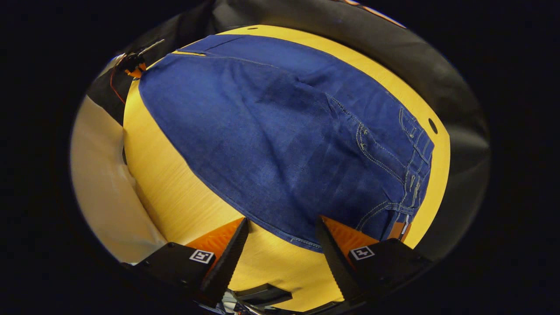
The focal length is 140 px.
Say how much deeper the spot at (209,74) sits than the spot at (161,141). In cm, please. 2.9 cm
How far away does the spot at (253,200) sit from the point where this was shot in cm? 14.4 cm
how far away is the spot at (209,74) from the spot at (337,120)
In cm, please. 24.6 cm
I need to know: is the spot at (377,210) nearer the camera than the spot at (320,93) is? (yes/no) yes
how about the spot at (337,120), is it farther than 8 cm from the camera
(yes/no) yes
Let me know the depth of the spot at (255,263). In cm, please. 13.5 cm
